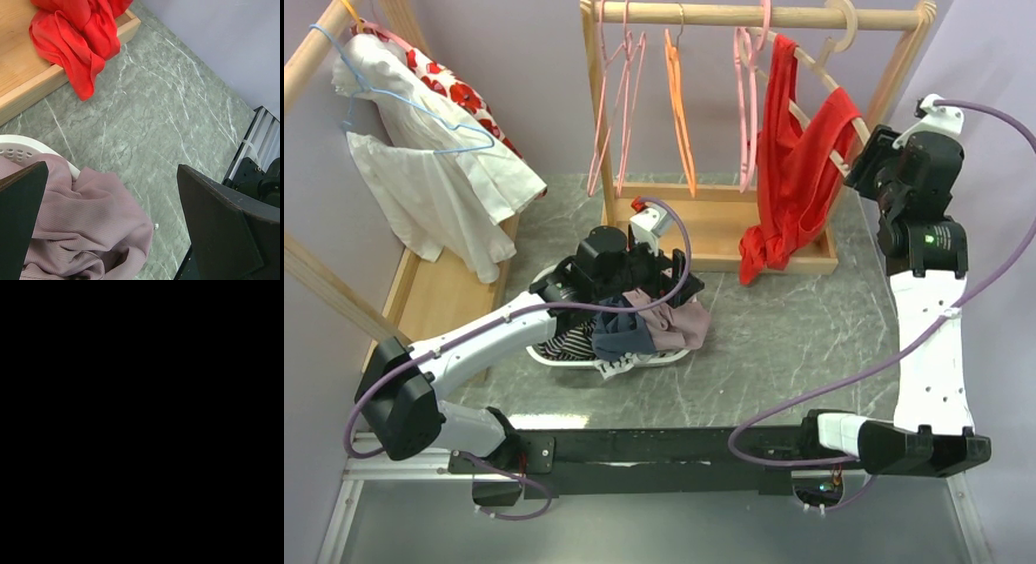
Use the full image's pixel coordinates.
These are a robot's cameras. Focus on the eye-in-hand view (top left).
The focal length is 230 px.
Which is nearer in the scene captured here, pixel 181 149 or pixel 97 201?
pixel 97 201

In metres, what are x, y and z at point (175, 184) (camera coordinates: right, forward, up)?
(0.067, 0.447, -0.086)

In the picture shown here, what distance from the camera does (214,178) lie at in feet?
1.625

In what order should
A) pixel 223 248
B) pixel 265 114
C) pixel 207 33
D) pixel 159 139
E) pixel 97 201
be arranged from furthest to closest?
1. pixel 265 114
2. pixel 207 33
3. pixel 159 139
4. pixel 97 201
5. pixel 223 248

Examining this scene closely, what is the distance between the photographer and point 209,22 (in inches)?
22.71

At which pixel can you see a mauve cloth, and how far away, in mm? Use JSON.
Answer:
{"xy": [92, 228], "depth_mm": 211}

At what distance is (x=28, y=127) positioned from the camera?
1.187 ft

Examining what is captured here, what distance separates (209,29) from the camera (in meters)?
0.584

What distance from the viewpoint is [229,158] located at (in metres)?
0.536

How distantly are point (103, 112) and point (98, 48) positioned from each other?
0.395 ft

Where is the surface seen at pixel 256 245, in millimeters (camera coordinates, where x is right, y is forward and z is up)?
(32, 65, -29)

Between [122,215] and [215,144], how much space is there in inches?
14.11

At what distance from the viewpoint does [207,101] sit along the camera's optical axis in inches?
22.57

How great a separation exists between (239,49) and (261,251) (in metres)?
0.618

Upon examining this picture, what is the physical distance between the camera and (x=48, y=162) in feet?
0.836

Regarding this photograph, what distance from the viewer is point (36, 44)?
0.378 meters

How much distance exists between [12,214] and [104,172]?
29.4 centimetres

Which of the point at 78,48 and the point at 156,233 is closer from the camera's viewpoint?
the point at 78,48
